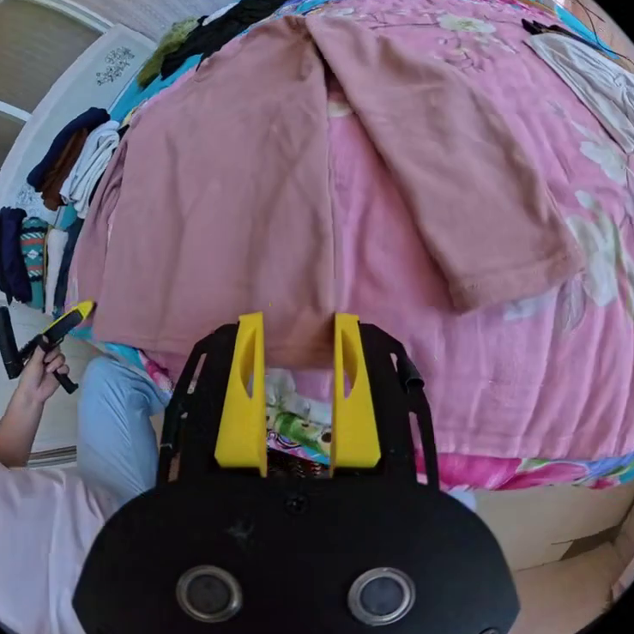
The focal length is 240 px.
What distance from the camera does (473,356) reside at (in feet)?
0.54

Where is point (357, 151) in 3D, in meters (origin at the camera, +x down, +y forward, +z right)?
(-0.173, 0.217, 0.045)

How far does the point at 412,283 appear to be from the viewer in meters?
0.19

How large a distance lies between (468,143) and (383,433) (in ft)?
0.88

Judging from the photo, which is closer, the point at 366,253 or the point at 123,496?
the point at 366,253

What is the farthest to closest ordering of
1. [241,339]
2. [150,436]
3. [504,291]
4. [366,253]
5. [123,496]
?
[150,436], [123,496], [366,253], [504,291], [241,339]

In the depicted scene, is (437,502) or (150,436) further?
(150,436)

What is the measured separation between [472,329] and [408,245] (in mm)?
85

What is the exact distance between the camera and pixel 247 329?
10.0 cm

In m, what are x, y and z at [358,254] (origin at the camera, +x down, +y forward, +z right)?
(-0.056, 0.212, 0.038)

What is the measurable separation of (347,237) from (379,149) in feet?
0.32

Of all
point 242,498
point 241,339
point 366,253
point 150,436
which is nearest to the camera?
point 242,498

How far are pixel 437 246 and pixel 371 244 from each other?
0.192ft

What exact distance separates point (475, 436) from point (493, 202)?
0.20 meters

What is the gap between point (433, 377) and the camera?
0.17 metres

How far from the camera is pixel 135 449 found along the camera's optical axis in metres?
0.40

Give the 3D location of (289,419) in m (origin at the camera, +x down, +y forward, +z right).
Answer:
(0.107, 0.236, -0.028)

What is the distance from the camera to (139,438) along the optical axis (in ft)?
1.38

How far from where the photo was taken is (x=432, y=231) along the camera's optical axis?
181 millimetres

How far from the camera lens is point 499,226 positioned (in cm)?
16.2

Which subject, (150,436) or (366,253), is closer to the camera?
(366,253)

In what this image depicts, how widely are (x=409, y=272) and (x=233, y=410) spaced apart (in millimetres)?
170

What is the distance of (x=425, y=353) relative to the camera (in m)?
0.18
